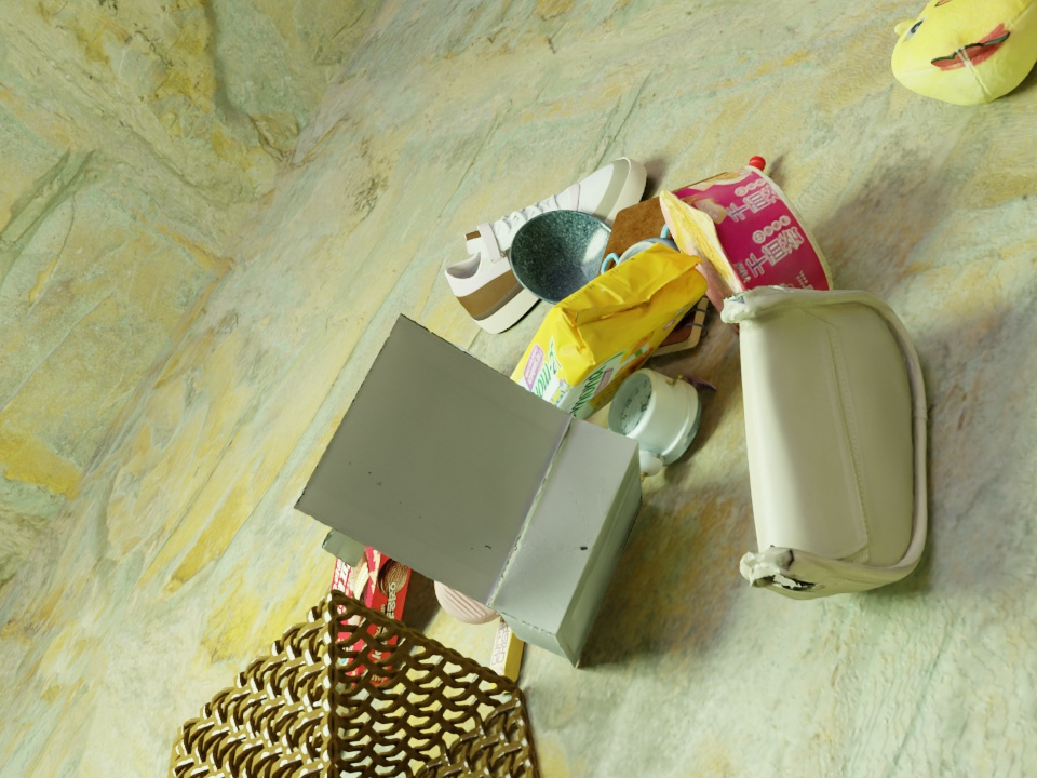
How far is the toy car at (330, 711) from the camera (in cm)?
106.8
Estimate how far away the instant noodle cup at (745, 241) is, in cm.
86.4
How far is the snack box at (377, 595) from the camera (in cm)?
108.1
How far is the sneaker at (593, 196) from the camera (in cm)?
124.1
